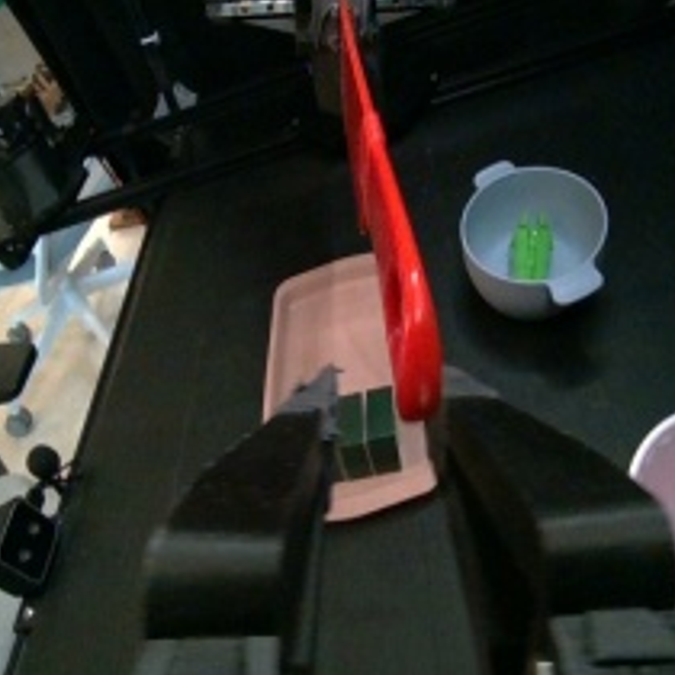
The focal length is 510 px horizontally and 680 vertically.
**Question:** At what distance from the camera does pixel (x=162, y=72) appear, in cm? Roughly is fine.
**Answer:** 84 cm

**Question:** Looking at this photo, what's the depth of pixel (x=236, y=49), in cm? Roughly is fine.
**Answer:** 86 cm

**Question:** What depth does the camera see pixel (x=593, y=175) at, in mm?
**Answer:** 555 mm

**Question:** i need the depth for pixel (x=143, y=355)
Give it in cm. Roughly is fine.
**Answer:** 59 cm

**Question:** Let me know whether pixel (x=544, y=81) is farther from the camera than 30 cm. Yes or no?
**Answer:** yes

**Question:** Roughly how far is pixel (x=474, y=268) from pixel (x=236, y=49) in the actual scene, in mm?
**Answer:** 604 mm

